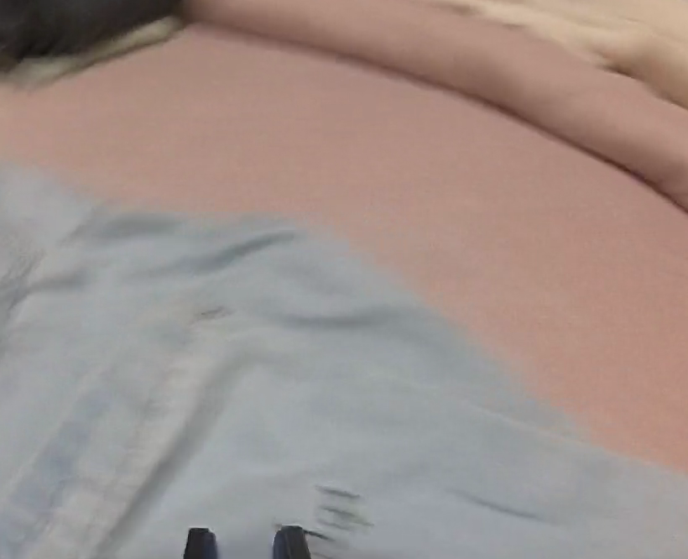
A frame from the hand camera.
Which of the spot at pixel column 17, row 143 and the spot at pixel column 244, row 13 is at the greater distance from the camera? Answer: spot at pixel column 244, row 13
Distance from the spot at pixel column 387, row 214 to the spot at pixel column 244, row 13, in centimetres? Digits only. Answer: 33.3
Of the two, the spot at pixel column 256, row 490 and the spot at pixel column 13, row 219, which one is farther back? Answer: spot at pixel column 13, row 219
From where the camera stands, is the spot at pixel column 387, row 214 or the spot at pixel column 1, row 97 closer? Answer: spot at pixel column 387, row 214
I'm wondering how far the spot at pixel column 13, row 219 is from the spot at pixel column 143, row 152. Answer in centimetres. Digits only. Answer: 11.2
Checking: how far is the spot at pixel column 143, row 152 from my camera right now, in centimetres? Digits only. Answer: 27.3
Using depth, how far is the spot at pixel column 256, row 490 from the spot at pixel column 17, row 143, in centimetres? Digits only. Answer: 27.4
